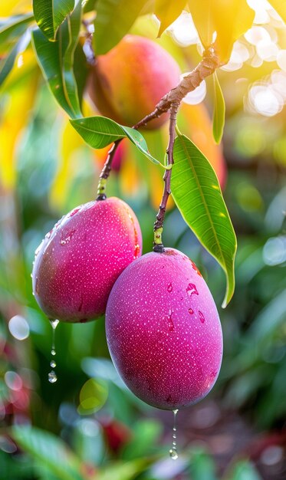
In the real world, the longest dimension of the fruit stalk at (x=166, y=181) is about 10.5 cm.
The true width of the pink mango at (x=164, y=330) is 7.6 cm.
The 3D distance between the green leaf at (x=203, y=207) and the fruit stalk at (x=166, y=181) comes to 5.6 cm.
The distance from the camera to the green leaf at (x=203, y=207) comes out to 60.7 cm.
The longest measurement of the green leaf at (x=203, y=207) is around 12.0 cm.
The pink mango at (x=164, y=330) is at a depth of 56.1 cm.
